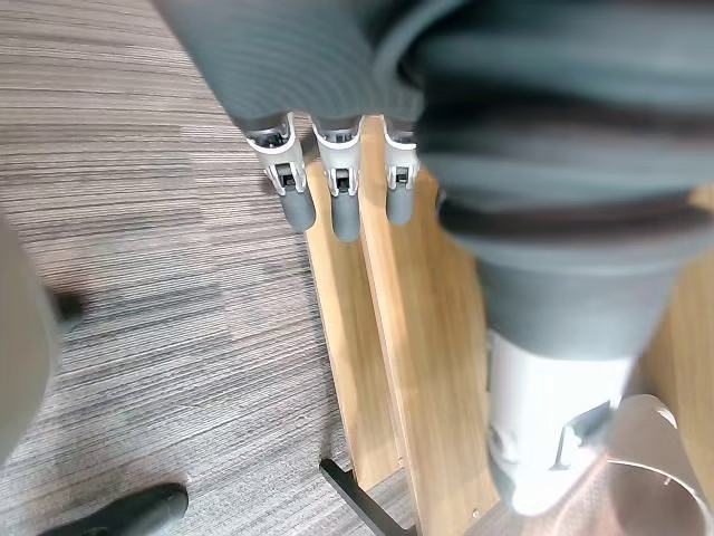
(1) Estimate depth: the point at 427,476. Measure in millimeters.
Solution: Looks like 382 mm.
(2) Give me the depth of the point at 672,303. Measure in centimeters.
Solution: Around 32.6 cm.
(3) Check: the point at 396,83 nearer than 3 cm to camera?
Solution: No
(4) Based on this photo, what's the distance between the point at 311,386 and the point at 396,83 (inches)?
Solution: That's roughly 23.5 in.
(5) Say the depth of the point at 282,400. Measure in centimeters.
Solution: I'd say 57.5 cm.
